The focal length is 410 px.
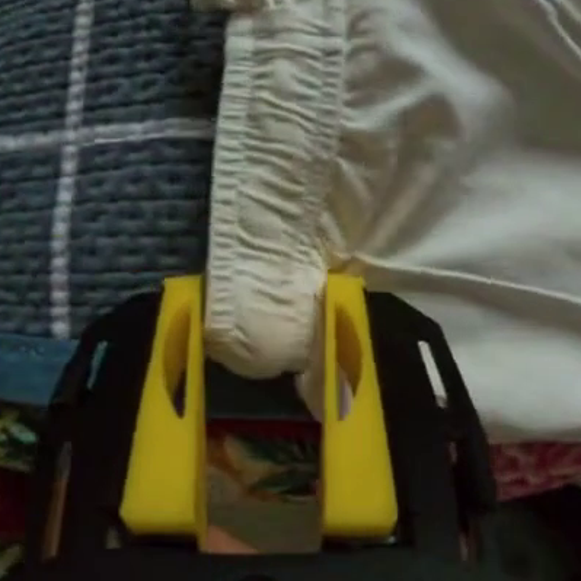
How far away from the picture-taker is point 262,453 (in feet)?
0.680

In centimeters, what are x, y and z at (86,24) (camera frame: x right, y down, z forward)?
(-11.1, -14.7, 17.9)

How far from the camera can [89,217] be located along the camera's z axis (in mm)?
187

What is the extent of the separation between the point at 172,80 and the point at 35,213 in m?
0.100

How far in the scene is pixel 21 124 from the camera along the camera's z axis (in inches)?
7.26

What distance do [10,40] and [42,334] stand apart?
0.579ft

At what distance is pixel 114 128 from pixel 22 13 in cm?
11.1

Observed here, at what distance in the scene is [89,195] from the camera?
18.6 cm

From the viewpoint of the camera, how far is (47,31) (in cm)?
17.9

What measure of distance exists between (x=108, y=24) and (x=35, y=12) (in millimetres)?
56

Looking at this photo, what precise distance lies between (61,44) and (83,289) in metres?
0.139

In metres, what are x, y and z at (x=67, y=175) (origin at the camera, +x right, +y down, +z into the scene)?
(-0.114, -0.059, 0.186)

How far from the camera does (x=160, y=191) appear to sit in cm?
18.6

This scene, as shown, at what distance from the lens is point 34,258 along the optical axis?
0.188 meters

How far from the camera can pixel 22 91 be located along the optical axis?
0.182m

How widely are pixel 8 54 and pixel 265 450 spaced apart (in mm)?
272

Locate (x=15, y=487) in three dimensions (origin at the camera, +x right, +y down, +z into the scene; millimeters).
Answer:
(-566, 416, 675)

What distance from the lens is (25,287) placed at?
0.189 meters
